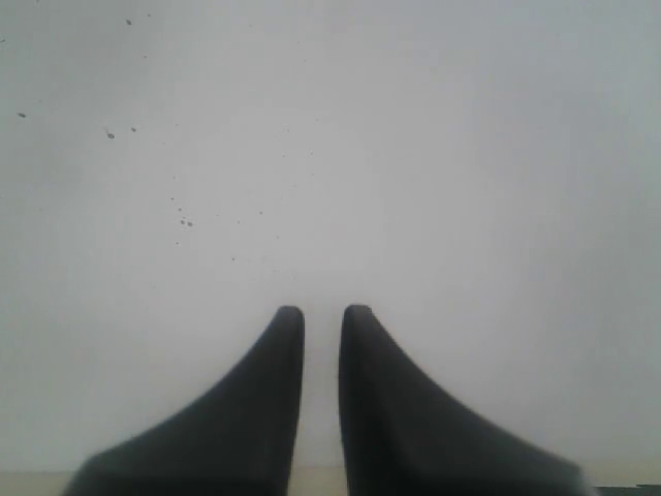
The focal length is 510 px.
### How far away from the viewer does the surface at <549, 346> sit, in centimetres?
~66.8cm

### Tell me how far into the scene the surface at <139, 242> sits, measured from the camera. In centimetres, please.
~60.0cm

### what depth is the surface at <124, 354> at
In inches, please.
~24.2in

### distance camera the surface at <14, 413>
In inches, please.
~23.8in

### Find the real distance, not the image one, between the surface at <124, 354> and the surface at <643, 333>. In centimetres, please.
~66.5cm

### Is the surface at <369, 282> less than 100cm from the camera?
yes

